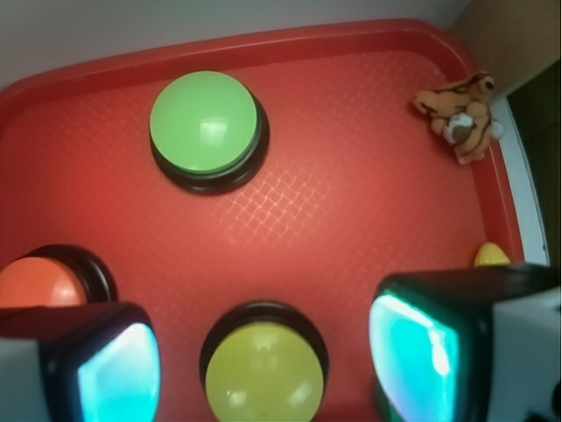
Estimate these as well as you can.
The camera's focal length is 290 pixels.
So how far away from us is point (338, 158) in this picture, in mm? The z-distance from the camera to point (338, 158) is 217 mm.
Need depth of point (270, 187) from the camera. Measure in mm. Point (270, 187) lies at roughly 214 mm from the camera.
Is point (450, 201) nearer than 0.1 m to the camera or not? Nope
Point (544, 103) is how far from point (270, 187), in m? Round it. Taking depth into account, point (270, 187) and point (544, 103) are 0.24 m apart.
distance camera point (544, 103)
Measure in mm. The camera is separated from point (544, 103) by 209 mm.
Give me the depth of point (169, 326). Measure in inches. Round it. In this image, the depth of point (169, 326) is roughly 8 in.
